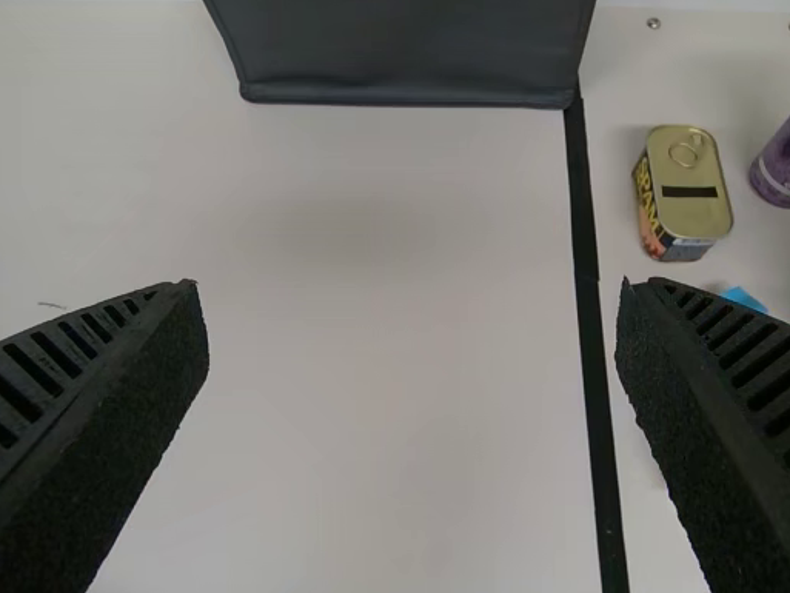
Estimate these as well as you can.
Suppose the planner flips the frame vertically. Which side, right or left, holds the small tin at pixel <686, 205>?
Right
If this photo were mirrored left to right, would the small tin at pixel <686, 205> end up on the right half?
No
